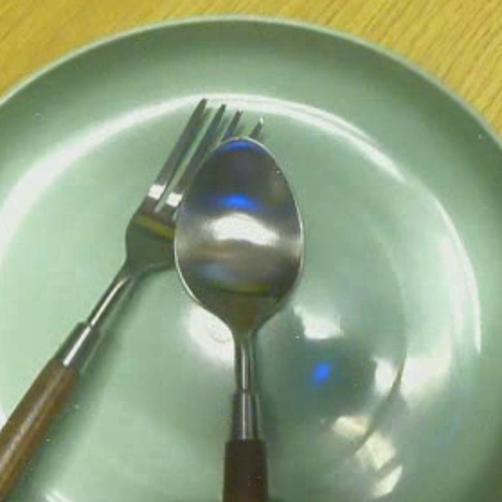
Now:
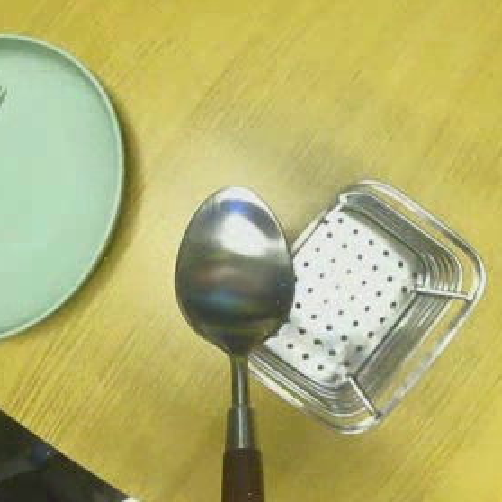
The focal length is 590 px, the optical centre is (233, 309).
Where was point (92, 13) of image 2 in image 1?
[403, 13]
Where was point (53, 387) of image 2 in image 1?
out of view
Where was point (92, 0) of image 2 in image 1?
out of view
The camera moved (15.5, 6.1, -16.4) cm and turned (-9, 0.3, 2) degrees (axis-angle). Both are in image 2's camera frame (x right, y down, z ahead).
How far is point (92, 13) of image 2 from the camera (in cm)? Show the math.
Same point in image 1: (403, 13)
Lens distortion: too large to triangulate
Estimated depth: about 33.9 cm
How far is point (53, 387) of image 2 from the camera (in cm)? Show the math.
Same point in image 1: out of view, so can't triangulate
Estimated depth: about 34.4 cm
